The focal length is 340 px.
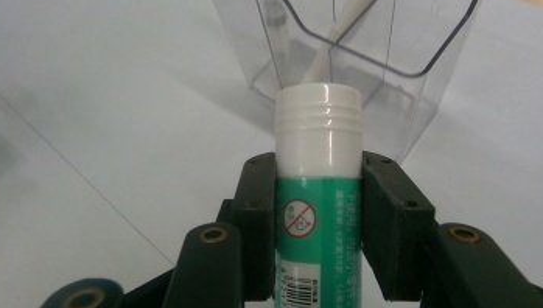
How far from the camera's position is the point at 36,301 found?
0.212 meters

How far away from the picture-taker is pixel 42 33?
0.344 metres

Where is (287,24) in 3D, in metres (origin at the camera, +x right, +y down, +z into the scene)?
(0.007, -0.061, 0.159)

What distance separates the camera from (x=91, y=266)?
0.215 m

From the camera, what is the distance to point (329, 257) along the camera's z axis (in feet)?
0.268

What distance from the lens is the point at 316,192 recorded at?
8.7 centimetres

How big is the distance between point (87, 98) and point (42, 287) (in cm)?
15.0

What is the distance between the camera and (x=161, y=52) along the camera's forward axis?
11.75 inches

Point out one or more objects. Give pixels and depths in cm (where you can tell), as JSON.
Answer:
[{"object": "clear plastic holder", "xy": [347, 45]}, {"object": "green glue stick", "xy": [318, 232], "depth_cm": 8.4}]

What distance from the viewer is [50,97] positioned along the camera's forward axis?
0.980 feet

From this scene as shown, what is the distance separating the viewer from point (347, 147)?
91mm

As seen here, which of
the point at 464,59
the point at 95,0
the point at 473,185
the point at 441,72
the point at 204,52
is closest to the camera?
the point at 441,72

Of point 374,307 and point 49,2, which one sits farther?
point 49,2

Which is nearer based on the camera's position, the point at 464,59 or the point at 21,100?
the point at 464,59

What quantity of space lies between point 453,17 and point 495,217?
14.5 cm

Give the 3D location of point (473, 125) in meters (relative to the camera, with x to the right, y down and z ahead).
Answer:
(0.128, -0.018, 0.207)

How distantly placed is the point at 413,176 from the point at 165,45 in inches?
9.10

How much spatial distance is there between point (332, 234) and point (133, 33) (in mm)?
304
